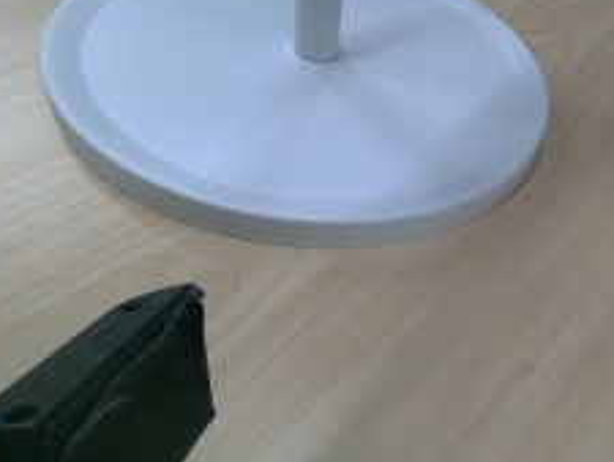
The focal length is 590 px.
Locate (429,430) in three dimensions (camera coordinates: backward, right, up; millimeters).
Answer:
(-159, 34, -55)

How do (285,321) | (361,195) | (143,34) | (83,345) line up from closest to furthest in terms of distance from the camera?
(83,345) → (285,321) → (361,195) → (143,34)

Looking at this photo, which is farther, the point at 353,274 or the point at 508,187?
the point at 508,187

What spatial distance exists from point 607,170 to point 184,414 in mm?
219

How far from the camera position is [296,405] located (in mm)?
164

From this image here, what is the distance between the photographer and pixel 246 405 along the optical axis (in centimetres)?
16.4

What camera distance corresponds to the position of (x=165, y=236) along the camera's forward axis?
0.204m

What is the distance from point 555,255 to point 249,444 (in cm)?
12.6

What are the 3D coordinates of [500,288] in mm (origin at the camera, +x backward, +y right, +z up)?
(-195, 66, -19)

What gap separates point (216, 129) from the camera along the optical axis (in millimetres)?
227

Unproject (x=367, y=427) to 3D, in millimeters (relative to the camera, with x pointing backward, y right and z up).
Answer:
(-159, 16, -54)

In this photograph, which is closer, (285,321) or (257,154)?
(285,321)

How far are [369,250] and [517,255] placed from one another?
5.4 cm

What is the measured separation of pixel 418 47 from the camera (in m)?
0.276

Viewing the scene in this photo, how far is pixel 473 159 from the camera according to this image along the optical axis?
8.84 inches

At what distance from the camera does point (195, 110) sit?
9.17 inches

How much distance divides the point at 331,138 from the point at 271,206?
0.142ft

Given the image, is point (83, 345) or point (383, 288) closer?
point (83, 345)

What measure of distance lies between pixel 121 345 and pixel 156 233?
0.421 ft

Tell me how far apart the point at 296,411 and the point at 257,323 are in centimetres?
3.1

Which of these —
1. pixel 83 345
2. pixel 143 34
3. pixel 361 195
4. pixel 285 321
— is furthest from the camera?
pixel 143 34

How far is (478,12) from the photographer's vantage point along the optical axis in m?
0.302

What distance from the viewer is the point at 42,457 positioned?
0.064 m
